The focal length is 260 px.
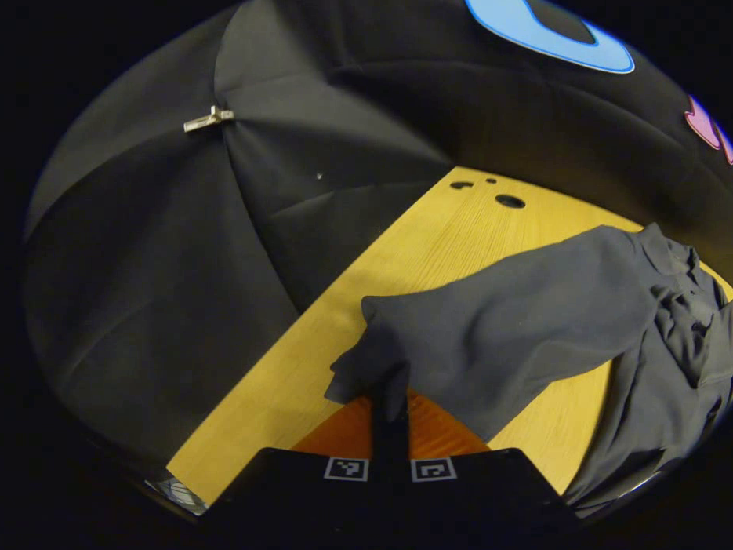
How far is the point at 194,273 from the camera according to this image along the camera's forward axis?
0.424 m

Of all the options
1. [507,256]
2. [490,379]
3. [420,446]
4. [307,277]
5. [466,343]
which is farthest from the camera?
[307,277]

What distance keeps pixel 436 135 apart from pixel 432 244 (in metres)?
0.331

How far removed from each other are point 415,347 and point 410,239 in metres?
0.179

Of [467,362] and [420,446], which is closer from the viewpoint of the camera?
[420,446]

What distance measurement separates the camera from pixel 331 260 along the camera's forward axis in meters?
0.634

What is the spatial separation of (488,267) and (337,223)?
409 millimetres

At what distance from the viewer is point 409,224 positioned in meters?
0.350

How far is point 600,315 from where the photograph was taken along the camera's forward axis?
0.578ft

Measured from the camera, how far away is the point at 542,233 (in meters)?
0.302

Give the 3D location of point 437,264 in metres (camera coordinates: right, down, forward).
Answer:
(0.081, -0.014, 0.279)

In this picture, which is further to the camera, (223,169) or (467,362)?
(223,169)

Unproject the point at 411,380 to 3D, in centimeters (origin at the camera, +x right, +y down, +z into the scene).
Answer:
(3.2, 8.9, 16.9)

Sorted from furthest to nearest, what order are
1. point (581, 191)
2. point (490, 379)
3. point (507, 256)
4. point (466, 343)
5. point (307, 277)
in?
point (307, 277)
point (581, 191)
point (507, 256)
point (466, 343)
point (490, 379)

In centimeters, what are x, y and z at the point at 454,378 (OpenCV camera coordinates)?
(6.6, 9.0, 16.8)

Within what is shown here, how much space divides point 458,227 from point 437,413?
29.1 centimetres

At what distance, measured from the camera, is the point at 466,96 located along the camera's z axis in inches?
12.60

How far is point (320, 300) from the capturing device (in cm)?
25.5

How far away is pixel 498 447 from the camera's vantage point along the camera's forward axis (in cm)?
11.9

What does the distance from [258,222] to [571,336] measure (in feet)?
1.897

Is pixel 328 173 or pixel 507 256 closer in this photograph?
pixel 507 256

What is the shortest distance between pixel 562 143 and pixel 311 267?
0.645 m

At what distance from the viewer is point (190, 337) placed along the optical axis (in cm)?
42.8
